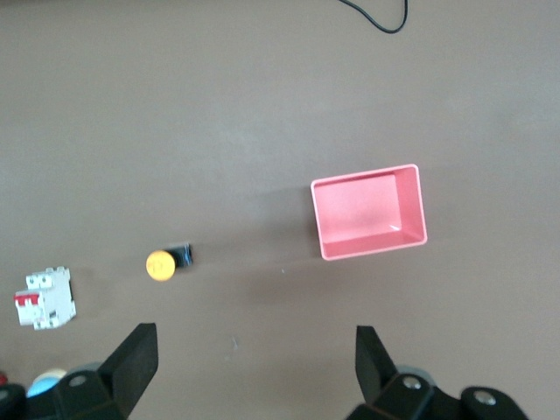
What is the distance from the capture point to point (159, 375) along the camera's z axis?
53.3 centimetres

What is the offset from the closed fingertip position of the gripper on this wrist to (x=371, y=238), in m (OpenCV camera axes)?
(0.143, -0.019, 0.340)

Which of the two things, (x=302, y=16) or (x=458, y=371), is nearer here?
(x=302, y=16)

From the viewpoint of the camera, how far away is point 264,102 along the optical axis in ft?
1.64

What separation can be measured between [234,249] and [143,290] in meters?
0.16

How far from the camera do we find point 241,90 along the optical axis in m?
0.50

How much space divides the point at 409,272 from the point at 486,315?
14.3 centimetres

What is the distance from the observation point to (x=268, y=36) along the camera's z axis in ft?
1.61

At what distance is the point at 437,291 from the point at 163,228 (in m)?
0.43

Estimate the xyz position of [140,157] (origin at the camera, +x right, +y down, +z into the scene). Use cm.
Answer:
(-21.2, -8.0, 50.4)

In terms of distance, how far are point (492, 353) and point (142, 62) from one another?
703mm

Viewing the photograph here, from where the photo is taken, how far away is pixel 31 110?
496 millimetres

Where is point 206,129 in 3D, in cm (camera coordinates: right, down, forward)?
(-11.2, -12.1, 50.2)

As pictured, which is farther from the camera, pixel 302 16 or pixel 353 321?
pixel 353 321

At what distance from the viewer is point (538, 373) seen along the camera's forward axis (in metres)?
0.54

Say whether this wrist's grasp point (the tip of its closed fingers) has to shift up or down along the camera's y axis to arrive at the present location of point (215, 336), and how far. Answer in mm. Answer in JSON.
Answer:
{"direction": "down", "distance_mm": 136}

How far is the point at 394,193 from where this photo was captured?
512 millimetres

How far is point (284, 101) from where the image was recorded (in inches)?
19.71

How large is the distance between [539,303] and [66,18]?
83.8 cm

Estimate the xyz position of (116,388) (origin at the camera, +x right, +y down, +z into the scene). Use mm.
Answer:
(-56, 60, 114)

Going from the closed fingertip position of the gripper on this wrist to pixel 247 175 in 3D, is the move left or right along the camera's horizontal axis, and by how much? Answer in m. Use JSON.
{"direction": "left", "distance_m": 0.042}

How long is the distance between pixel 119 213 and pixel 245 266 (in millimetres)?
207

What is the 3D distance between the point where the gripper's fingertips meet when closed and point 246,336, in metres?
0.39

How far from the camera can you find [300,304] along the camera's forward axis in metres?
0.53
